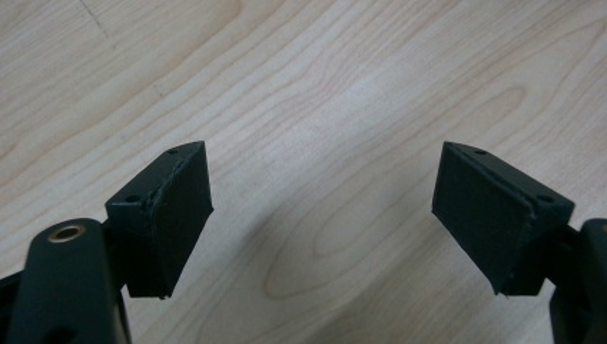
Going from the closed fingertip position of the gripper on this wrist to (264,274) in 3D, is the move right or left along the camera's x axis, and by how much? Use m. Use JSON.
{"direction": "left", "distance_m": 0.019}

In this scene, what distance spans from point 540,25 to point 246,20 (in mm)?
133

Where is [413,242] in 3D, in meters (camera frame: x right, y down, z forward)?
(0.038, 0.025, 0.108)

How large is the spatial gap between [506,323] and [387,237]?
0.143 ft

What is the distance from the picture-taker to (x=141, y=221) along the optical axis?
0.067 m

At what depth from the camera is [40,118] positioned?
0.497ft

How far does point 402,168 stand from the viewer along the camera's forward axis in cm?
11.8

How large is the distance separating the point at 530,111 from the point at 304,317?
4.54 inches

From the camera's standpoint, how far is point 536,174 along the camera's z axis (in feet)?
0.365

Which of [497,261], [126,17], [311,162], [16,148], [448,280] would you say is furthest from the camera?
[126,17]

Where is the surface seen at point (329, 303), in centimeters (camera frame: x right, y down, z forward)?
(0.9, 4.4, 10.5)

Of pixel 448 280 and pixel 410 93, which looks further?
pixel 410 93

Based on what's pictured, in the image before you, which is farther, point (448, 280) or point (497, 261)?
point (448, 280)

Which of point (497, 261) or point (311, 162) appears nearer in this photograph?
point (497, 261)

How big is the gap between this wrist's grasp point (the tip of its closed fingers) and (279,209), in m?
0.026

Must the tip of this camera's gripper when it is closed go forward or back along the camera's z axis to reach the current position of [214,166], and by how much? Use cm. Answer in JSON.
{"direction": "forward", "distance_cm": 2.1}

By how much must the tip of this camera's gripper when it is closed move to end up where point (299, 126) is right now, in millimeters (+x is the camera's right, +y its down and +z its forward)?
(-6, -14, 23)

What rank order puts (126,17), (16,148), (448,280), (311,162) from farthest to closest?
1. (126,17)
2. (16,148)
3. (311,162)
4. (448,280)

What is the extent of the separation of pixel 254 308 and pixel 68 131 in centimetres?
12.2

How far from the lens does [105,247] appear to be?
6.3 centimetres

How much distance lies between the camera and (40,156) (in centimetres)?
14.3

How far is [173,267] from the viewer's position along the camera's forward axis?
0.078 meters

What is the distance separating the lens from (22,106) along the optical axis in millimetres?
156

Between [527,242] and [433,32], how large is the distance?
0.106 metres

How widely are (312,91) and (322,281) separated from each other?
7.8cm

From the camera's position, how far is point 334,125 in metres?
0.128

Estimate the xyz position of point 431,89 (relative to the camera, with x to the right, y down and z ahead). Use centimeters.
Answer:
(5.3, -3.4, 12.9)
